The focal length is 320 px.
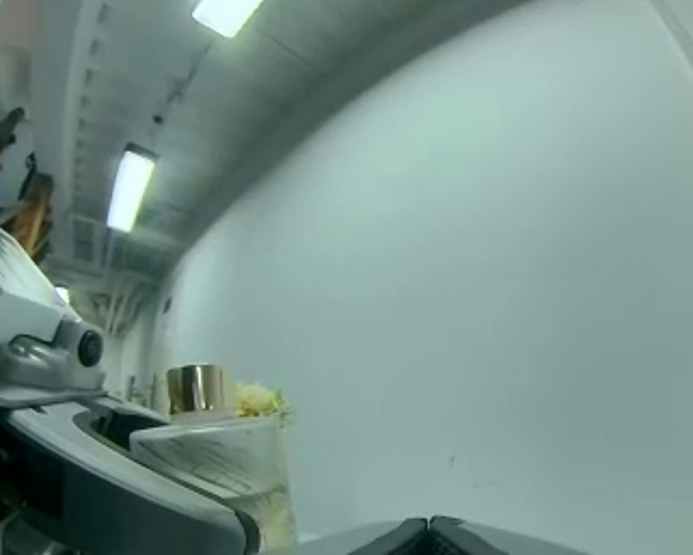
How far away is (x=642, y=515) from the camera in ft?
0.75

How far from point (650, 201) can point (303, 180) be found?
3.793 feet

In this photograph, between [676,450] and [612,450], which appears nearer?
[676,450]

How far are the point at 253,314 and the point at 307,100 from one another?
1.09 metres

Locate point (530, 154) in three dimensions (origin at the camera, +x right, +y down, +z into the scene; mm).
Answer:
(344, -259, 573)

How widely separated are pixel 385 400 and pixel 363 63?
4.391ft

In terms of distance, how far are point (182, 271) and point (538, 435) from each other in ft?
9.11

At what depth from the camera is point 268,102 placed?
1773 mm

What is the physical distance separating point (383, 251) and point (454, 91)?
47.7cm

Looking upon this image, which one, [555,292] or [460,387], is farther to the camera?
[460,387]

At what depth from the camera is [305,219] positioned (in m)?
1.19

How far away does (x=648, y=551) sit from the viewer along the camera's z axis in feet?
0.65

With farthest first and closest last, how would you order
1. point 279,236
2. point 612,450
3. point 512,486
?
point 279,236 > point 512,486 > point 612,450

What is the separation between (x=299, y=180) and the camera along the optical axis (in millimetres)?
1347

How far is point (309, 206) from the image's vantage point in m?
1.19

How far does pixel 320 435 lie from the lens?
77.8 cm

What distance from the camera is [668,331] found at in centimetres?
29.6

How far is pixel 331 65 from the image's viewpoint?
151.1cm

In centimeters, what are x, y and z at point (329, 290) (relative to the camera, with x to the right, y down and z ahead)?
(-4.9, 3.5, 93.3)

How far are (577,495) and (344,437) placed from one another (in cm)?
52.4

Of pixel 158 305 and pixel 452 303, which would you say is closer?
pixel 452 303

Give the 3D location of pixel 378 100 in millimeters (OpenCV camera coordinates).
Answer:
(87, -608, 1093)

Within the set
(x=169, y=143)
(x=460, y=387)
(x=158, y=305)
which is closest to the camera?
(x=460, y=387)
